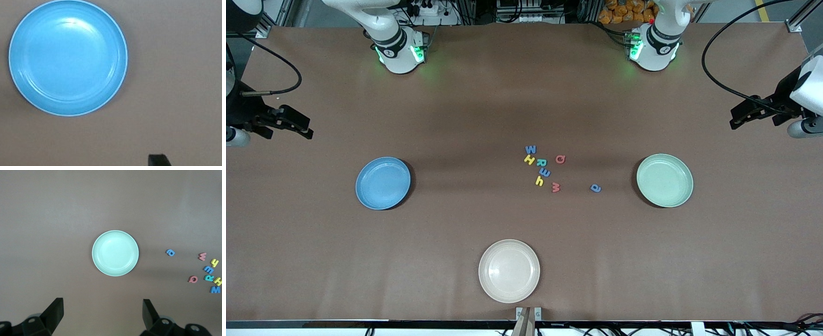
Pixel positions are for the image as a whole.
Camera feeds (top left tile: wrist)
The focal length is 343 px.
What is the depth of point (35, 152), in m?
0.61
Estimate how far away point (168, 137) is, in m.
0.60
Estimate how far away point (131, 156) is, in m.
0.61
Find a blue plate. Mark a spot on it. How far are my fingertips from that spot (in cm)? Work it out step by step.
Where the fingertips would meet: pixel (48, 160), depth ≈ 16.4 cm
Blue plate: pixel (67, 56), depth ≈ 58.5 cm
Ahead = object depth - fingertip depth = 58.5 - 16.4 = 42.1 cm
Right of the fingertips ≈ 0.5 cm
Down from the fingertips ≈ -2.5 cm
Distance = √(ahead² + right² + down²) = √(42.1² + 0.5² + (-2.5)²) = 42.2 cm
